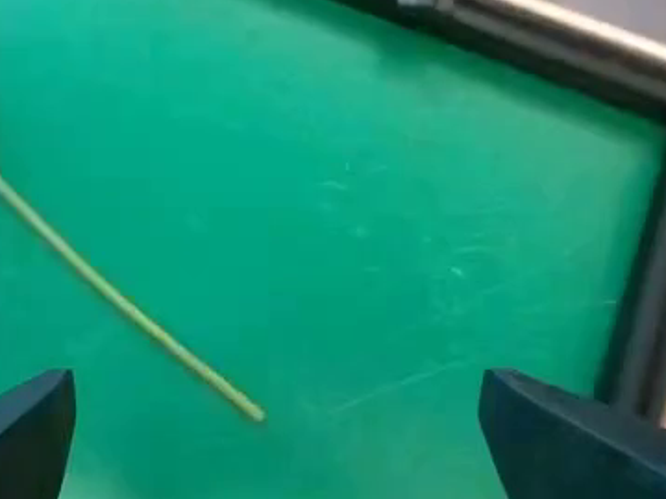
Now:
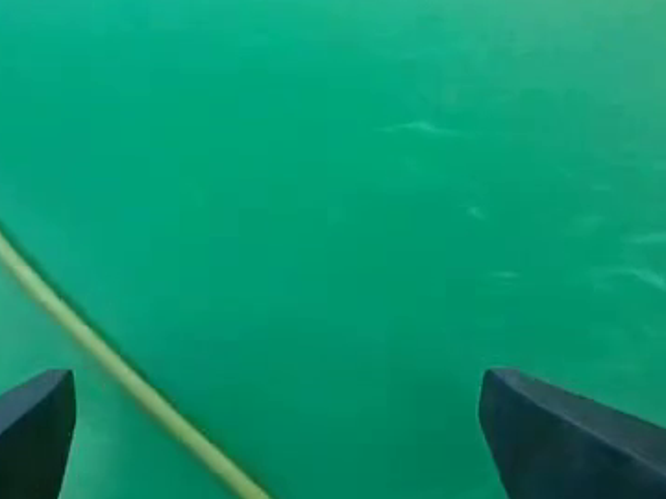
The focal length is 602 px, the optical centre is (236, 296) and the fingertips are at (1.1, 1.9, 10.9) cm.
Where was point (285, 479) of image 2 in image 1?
[259, 389]
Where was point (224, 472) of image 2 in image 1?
[218, 384]
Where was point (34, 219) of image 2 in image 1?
[86, 230]
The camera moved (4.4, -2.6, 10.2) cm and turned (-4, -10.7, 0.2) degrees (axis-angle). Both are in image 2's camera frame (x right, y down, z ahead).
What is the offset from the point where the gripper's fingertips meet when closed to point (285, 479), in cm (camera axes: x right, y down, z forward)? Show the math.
Same point in image 1: (259, 389)
Lens distortion: small
Corrected for the turn = (259, 389) rotated by (4, 10.7, -0.2) degrees = (373, 348)
Disparity in y = 348 − 479 = -131 px
Pixels from centre = 348 − 296 = 52 px
Depth = (focal length × move down − pixels from centre × move ahead) / disparity = (602 × (-2.6) − 52 × 10.2) / (-131) = (-1565.2 − 530.4) / (-131) = -2095.6 / (-131) = 16.0 cm
Right of the camera = (x − centre x) × depth / focal length = (285 − 236) × 16.0 / 602 = 1.3 cm
Down from the camera = (y − centre y) × depth / focal length = (479 − 296) × 16.0 / 602 = 4.9 cm
From the fingertips = (right, down, depth) − fingertips = (1.3, 4.9, 16.0) − (1.1, 1.9, 10.9) = (0.2, 3.0, 5.1) cm
Between the fingers? no
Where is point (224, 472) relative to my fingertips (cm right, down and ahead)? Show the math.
Same point in image 1: (218, 384)
Lens distortion: small
Corrected for the turn = (218, 384) rotated by (4, 10.7, -0.2) degrees = (331, 342)
Disparity in y = 342 − 472 = -130 px
Pixels from centre = 342 − 296 = 46 px
Depth = (focal length × move down − pixels from centre × move ahead) / disparity = (602 × (-2.6) − 46 × 10.2) / (-130) = (-1565.2 − 469.2) / (-130) = -2034.4 / (-130) = 15.6 cm
Right of the camera = (x − centre x) × depth / focal length = (224 − 236) × 15.6 / 602 = -0.3 cm
Down from the camera = (y − centre y) × depth / focal length = (472 − 296) × 15.6 / 602 = 4.6 cm
From the fingertips = (right, down, depth) − fingertips = (-0.3, 4.6, 15.6) − (1.1, 1.9, 10.9) = (-1.4, 2.7, 4.7) cm
Between the fingers? no
